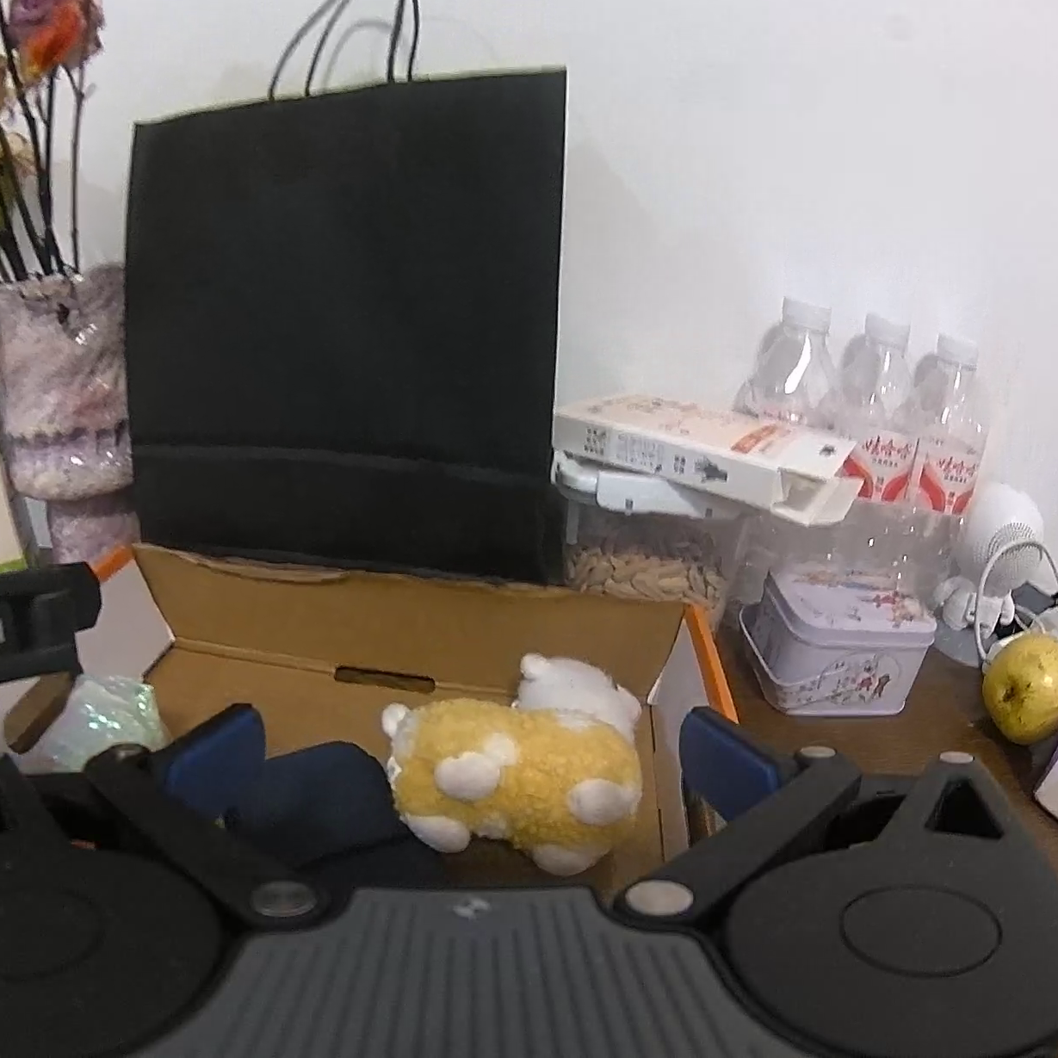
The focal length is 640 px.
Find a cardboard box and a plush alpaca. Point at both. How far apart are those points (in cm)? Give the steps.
Cardboard box: pixel (317, 647), depth ≈ 36.0 cm
Plush alpaca: pixel (541, 772), depth ≈ 22.5 cm
Gap across the image ≈ 11.9 cm
Depth gap = 36.0 - 22.5 = 13.5 cm
Total distance = sqrt(gap across the image^2 + depth gap^2) = sqrt(11.9^2 + 13.5^2) = 18.0 cm
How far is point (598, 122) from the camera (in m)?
0.329
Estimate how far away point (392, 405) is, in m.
0.314
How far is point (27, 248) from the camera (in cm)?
29.7
